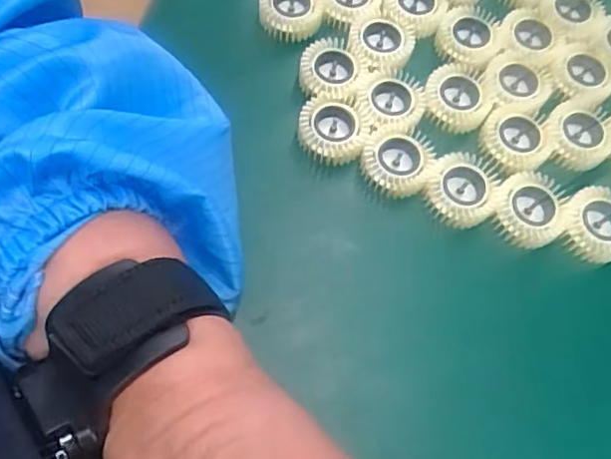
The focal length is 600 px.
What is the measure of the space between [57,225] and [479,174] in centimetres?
17.9

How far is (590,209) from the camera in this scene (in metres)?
0.267

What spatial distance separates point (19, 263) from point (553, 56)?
26.3 cm

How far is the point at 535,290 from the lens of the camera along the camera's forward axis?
25.5cm

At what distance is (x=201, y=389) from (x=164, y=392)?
1.0 centimetres

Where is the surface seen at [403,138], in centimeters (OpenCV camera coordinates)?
(4.4, -4.2, 27.3)

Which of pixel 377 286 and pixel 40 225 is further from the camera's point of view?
pixel 377 286

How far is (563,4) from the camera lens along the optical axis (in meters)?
0.319

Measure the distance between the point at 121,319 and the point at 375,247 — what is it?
0.127m

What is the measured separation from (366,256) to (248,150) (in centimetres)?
8.4

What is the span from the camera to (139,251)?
182mm

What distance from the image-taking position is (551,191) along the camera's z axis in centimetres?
26.8

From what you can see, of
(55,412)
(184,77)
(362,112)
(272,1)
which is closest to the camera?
(55,412)

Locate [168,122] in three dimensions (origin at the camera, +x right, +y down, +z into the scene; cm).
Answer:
(-4.7, -3.7, 20.5)

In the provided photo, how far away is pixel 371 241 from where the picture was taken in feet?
0.846

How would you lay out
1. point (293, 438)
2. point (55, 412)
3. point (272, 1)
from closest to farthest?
1. point (293, 438)
2. point (55, 412)
3. point (272, 1)

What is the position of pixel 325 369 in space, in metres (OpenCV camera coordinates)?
(0.008, 0.055, 0.236)

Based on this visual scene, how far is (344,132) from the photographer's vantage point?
272 mm

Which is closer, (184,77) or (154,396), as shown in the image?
(154,396)

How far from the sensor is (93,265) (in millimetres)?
178

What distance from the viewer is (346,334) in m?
0.243

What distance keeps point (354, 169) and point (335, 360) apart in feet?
0.297
